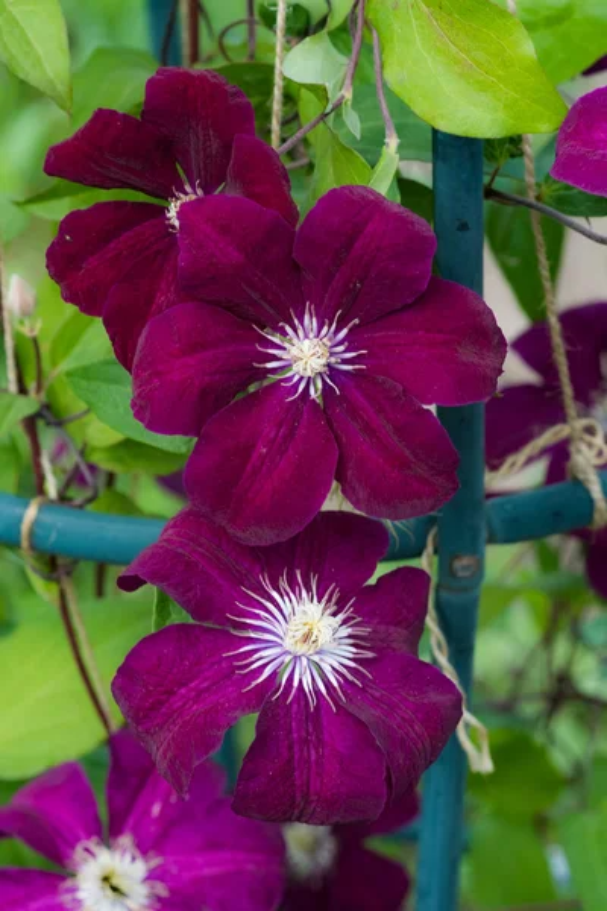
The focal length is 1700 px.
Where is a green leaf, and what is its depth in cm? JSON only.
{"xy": [117, 404], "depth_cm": 62.1}
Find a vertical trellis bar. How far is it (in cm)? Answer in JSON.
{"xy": [454, 527], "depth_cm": 61.1}
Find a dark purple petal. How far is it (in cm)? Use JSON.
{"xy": [185, 696], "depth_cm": 53.2}
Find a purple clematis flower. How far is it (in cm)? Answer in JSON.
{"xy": [313, 363], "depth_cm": 52.1}
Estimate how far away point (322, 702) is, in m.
0.542
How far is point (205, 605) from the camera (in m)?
0.539
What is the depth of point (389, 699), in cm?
54.2
